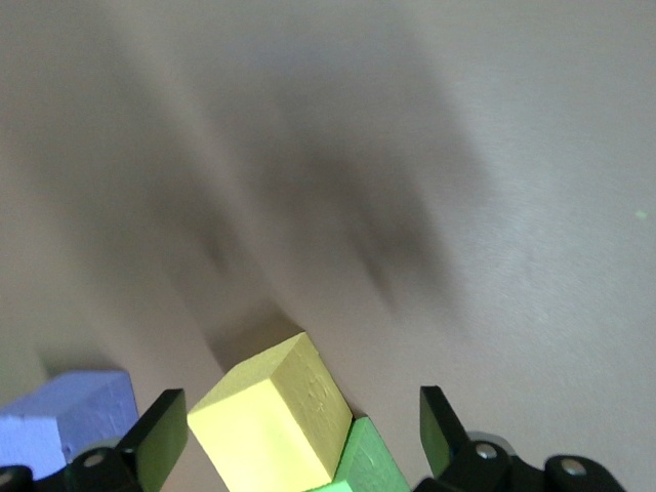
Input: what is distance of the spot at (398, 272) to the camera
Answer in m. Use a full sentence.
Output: The range from the camera to the spot at (398, 272) is 0.222 m.
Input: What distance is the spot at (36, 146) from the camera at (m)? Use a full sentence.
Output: The spot at (36, 146) lies at roughly 0.264 m from the camera.
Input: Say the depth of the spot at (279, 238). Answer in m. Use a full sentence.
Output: Looking through the camera, the spot at (279, 238) is about 0.235 m away.
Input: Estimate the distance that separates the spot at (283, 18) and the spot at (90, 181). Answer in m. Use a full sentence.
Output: The actual distance between the spot at (283, 18) and the spot at (90, 181) is close to 0.162 m.
